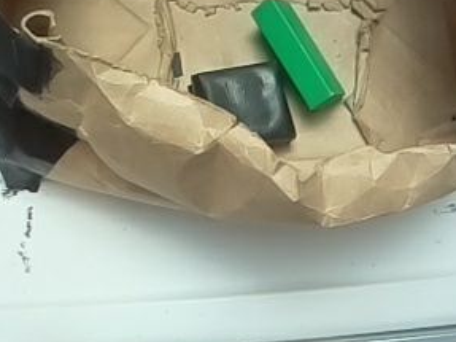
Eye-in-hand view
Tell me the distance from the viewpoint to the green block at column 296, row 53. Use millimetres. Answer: roughly 268 mm
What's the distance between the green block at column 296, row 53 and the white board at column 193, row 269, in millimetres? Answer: roughly 126 mm
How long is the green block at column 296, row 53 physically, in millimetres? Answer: roughly 64 mm
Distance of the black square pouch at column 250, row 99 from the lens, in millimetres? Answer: roughly 268 mm
